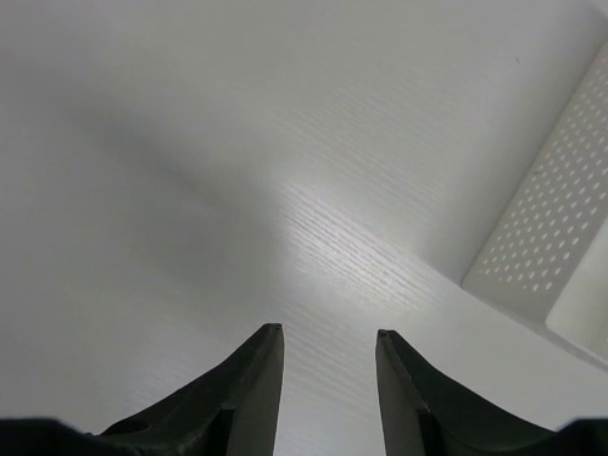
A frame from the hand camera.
Question: How far forward along the gripper's pointing direction does the white perforated box seen at (573, 257) sit relative to the gripper's fingertips in cm? A rough figure will do.
Answer: 8 cm

